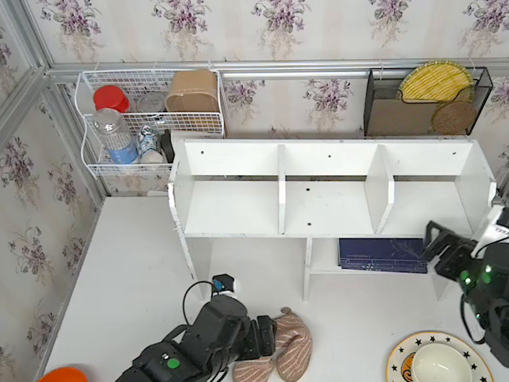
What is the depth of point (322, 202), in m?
0.874
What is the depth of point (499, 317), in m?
0.563
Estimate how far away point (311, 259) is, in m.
0.876
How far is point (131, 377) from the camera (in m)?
0.535
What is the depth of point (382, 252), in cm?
91.2
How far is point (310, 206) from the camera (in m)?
0.863
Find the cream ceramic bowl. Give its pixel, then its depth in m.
(441, 371), 0.879 m
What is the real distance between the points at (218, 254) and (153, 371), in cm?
55.2
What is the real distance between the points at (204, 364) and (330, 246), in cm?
44.8
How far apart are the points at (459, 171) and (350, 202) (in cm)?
23.0
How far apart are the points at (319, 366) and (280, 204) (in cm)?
37.4
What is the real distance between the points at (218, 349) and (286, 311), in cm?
38.5
